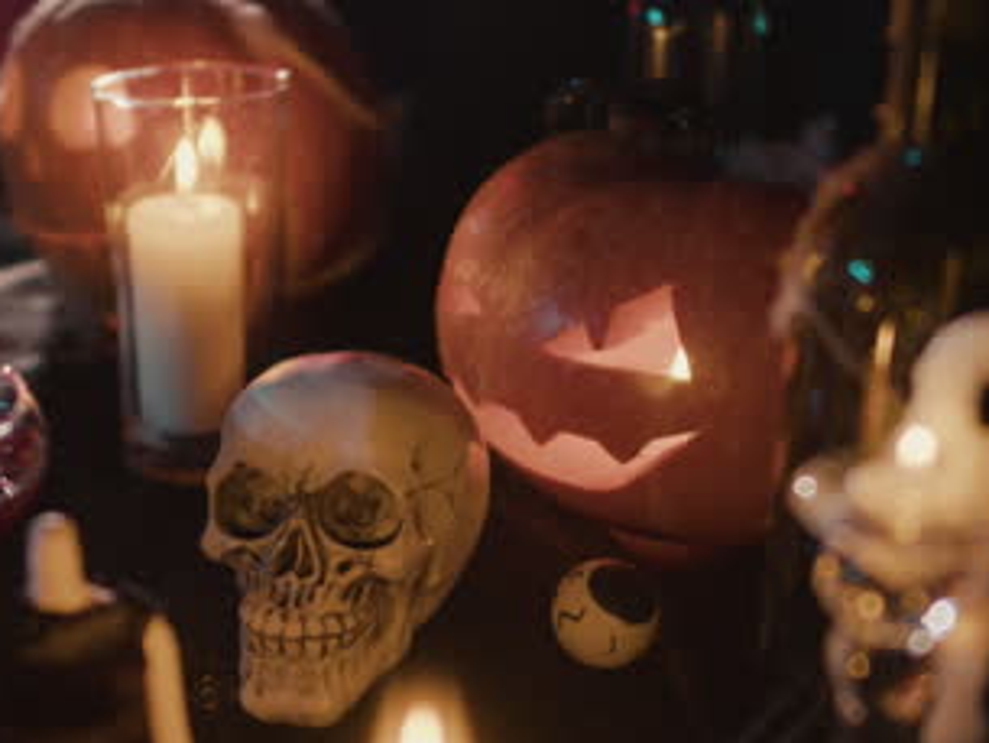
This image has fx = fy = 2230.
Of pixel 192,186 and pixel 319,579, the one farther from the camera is pixel 192,186.
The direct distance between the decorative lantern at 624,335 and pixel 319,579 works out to 149 mm.
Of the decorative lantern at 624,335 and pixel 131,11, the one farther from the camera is pixel 131,11.
